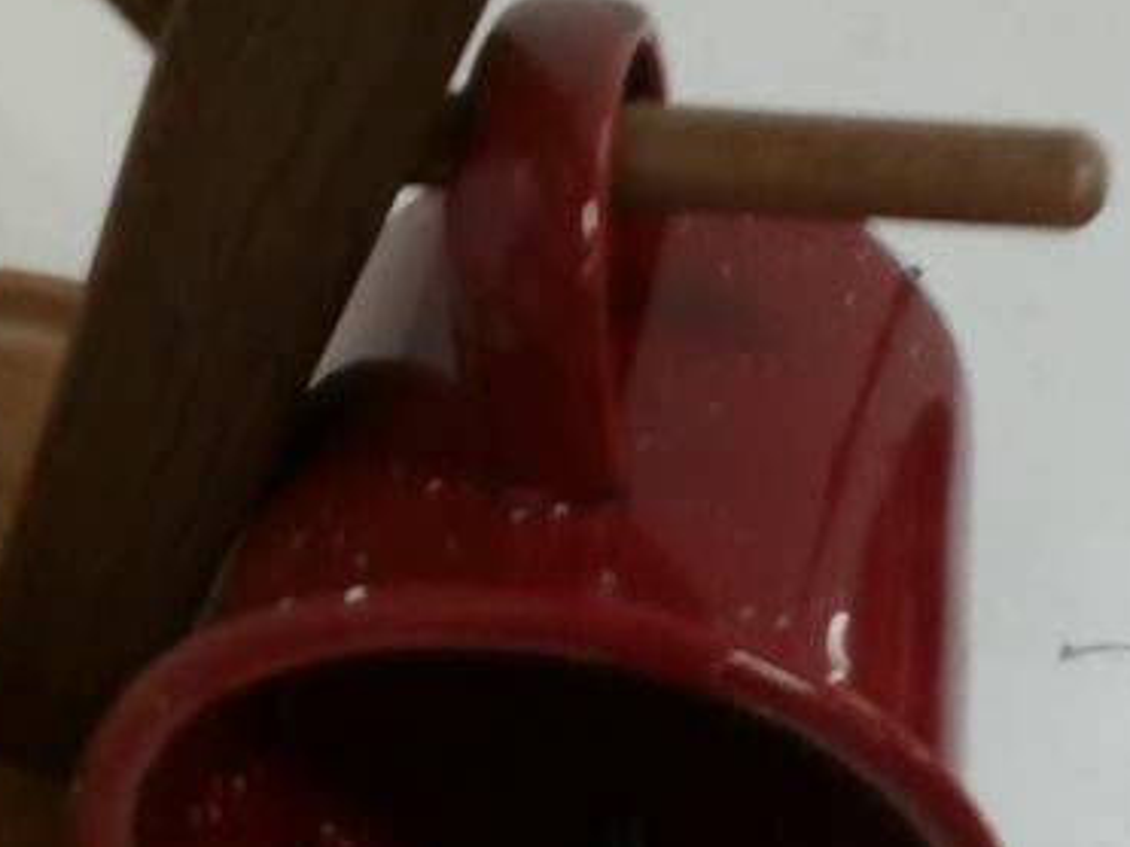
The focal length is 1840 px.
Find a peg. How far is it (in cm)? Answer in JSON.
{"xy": [854, 166], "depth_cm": 16.4}
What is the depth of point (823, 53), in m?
0.453
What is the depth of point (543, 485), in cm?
17.4
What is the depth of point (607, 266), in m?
0.167
